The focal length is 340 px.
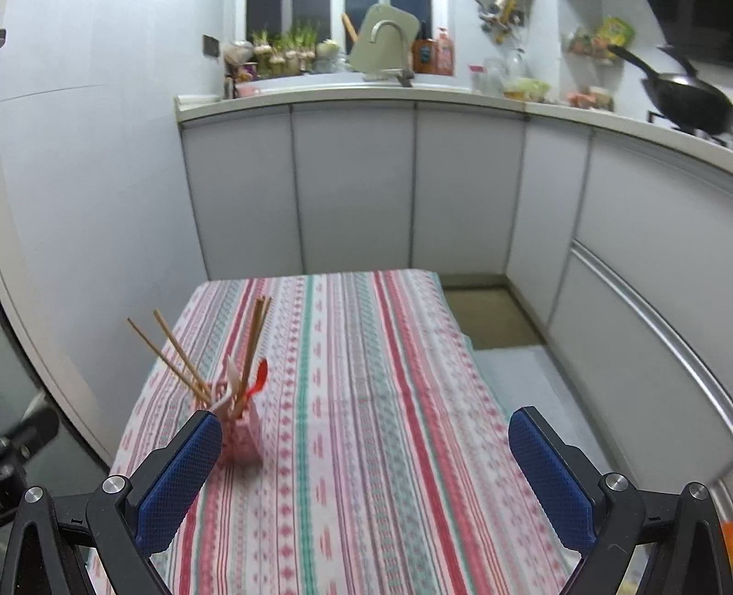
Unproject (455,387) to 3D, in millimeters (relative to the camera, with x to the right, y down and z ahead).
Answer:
(142, 127, 525)

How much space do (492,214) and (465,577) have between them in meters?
1.198

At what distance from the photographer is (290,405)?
19.38 inches

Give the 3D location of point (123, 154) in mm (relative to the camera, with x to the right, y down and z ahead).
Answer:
(-600, -380, 621)

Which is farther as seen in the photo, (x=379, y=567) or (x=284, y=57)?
(x=284, y=57)

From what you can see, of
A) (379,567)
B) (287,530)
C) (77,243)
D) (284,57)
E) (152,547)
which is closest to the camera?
(152,547)

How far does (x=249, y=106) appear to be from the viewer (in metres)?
0.876

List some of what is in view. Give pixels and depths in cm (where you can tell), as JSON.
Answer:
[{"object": "black wok", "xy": [687, 105]}, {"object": "holder", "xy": [241, 433], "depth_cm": 36.3}, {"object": "chopsticks", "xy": [185, 360], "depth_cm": 38.4}, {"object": "sink tap", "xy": [402, 56], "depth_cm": 116.3}]

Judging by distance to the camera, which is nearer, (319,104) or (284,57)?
(319,104)

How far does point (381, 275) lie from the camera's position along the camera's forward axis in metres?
0.821

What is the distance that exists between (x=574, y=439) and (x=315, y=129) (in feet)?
3.898

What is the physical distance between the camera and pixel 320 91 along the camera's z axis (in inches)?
34.82

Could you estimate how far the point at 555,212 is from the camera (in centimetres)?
94.3

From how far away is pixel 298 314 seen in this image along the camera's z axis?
27.29 inches

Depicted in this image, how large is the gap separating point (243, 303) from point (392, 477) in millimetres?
505

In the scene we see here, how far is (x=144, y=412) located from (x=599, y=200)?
1114 mm

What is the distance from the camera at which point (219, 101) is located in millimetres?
1087

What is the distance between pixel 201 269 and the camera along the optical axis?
1.120m
